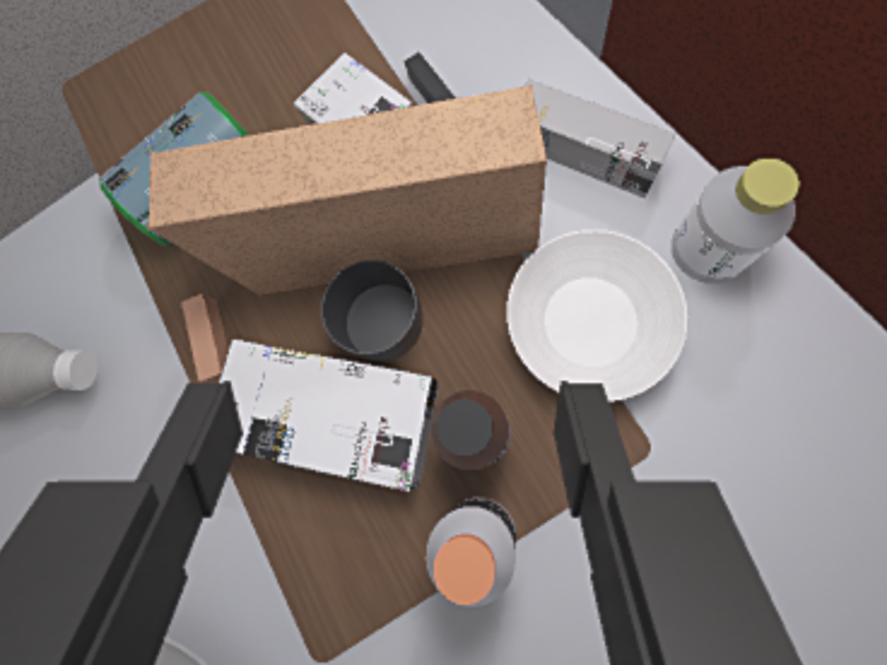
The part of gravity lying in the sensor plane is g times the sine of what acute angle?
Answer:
about 13 degrees
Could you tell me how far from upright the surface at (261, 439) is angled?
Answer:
about 90 degrees
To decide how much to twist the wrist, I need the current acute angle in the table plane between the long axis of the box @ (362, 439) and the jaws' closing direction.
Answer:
about 11 degrees
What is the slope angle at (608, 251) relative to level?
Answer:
about 50 degrees
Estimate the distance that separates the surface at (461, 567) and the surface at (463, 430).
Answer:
about 7 cm
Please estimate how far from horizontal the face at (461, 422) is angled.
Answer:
about 0 degrees
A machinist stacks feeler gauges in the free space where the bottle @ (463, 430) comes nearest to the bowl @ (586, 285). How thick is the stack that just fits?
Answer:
about 3 cm
